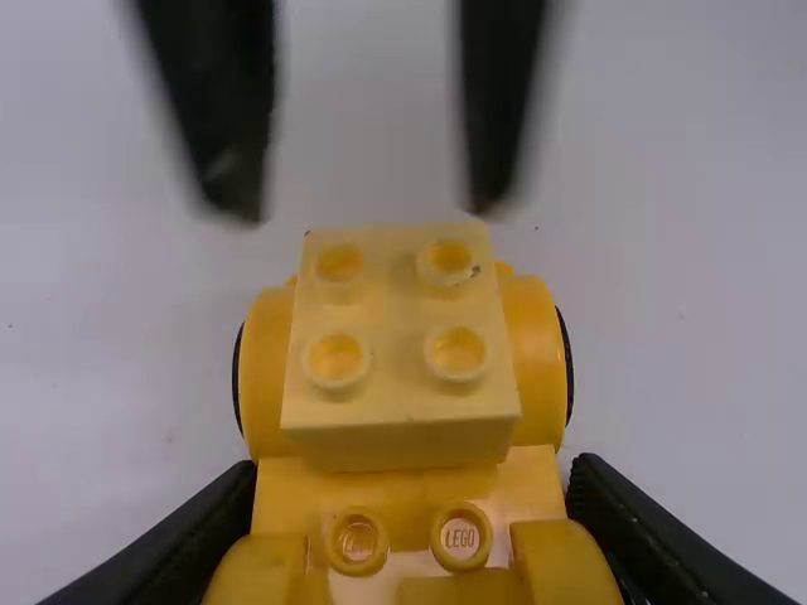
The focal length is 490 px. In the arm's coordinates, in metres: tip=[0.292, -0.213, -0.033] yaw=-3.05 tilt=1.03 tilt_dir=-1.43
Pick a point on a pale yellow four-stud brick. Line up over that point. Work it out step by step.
Pale yellow four-stud brick: pixel (397, 437)
Where the gripper would land: (416, 485)
Error right in the picture ≈ 0.000 m
Error up in the picture ≈ -0.001 m
Picture right, in the arm's axes = (cos(yaw), sin(yaw)) = (cos(-3.05), sin(-3.05)) = (-0.996, -0.091)
Picture up, in the arm's axes = (-sin(yaw), cos(yaw)) = (0.091, -0.996)
Move = error right × picture right + error up × picture up = 0.000 × (-0.996, -0.091) + (-0.001) × (0.091, -0.996) = (0.000, 0.001) m
New position = tip + move = (0.292, -0.213) + (0.000, 0.001) = (0.292, -0.212) m
Distance to move = √(0.000² + 0.001²) = 0.001 m
Lined up before moving (within 0.02 m)? 0.001 < 0.02, so yes
